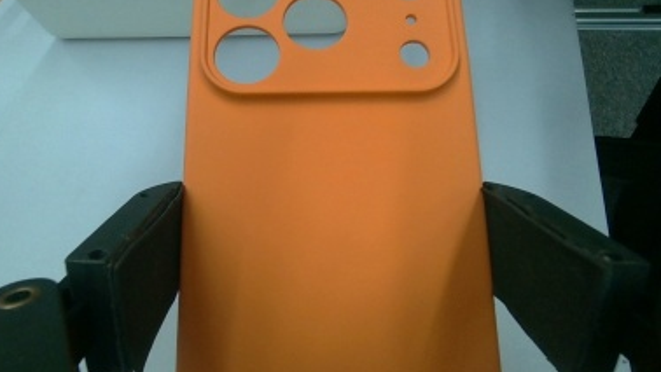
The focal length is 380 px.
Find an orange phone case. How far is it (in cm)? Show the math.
Position in the image: (338, 301)
Edges: (186, 181), (480, 181)
Apparent size = 480 − 186 = 294 px
True size ≈ 6.7 cm
Depth = focal length × true size ÷ apparent size = 380 × 6.7 ÷ 294 = 8.7 cm
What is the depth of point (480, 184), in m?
0.086
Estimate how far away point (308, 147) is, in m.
0.087
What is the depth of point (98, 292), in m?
0.059
